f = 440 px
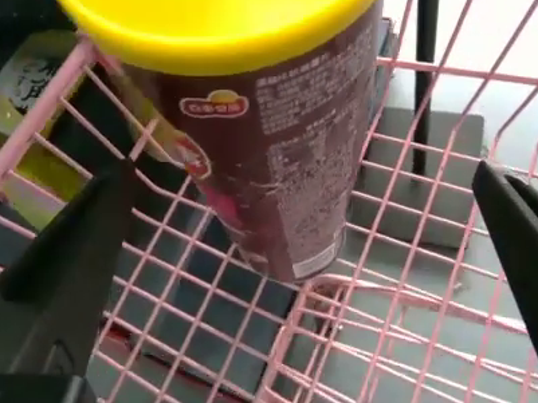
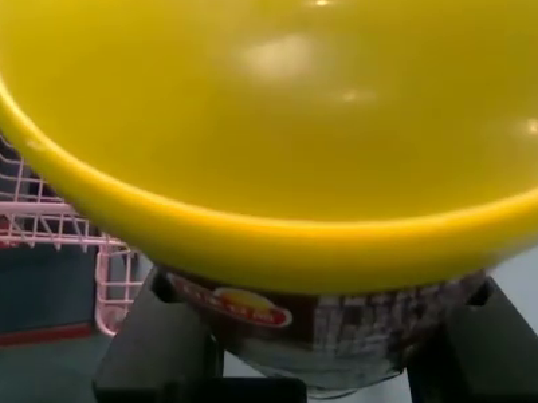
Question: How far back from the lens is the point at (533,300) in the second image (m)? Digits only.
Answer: 1.150

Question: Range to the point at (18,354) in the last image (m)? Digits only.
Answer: 0.928

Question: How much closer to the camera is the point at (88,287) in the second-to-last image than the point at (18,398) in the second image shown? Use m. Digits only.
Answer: 0.814

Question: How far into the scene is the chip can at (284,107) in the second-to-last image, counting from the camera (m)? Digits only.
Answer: 0.094

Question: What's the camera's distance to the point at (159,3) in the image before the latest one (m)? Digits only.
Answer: 0.076

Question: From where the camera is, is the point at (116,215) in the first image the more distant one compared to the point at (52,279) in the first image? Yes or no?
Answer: yes

